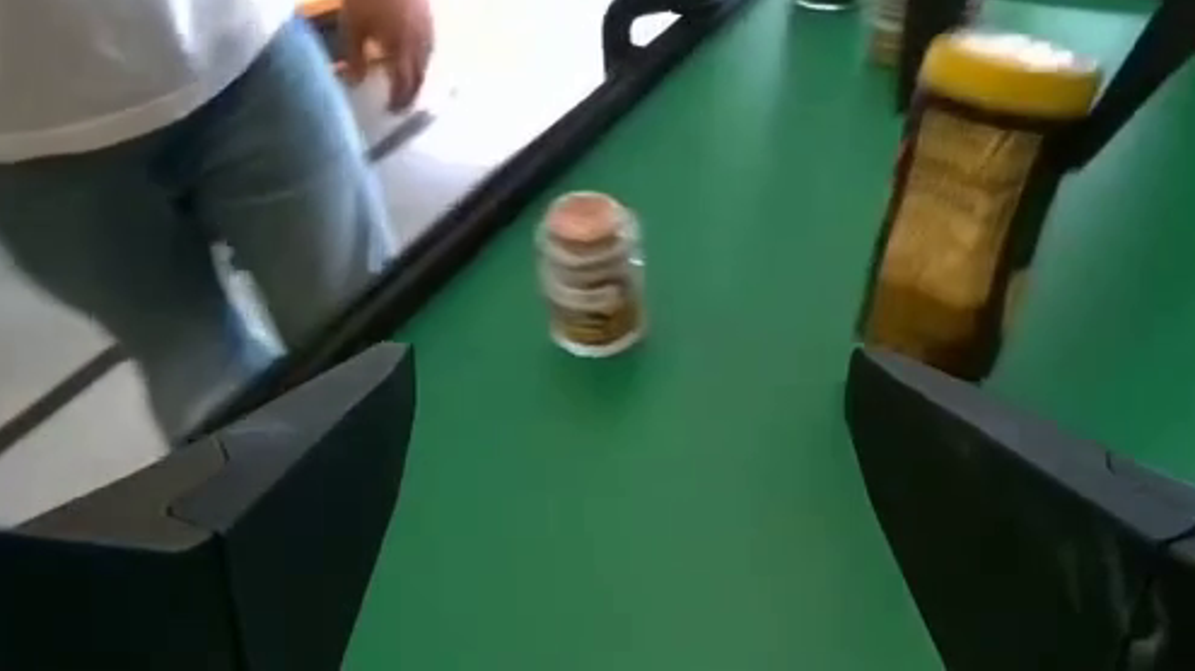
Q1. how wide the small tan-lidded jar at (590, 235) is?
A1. About 3.9 cm across.

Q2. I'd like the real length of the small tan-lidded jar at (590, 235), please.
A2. It's about 6.7 cm long.

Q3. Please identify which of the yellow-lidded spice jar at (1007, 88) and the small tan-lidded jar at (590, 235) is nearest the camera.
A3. It's the yellow-lidded spice jar.

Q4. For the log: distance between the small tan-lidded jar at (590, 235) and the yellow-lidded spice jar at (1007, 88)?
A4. Looks like 14.2 cm.

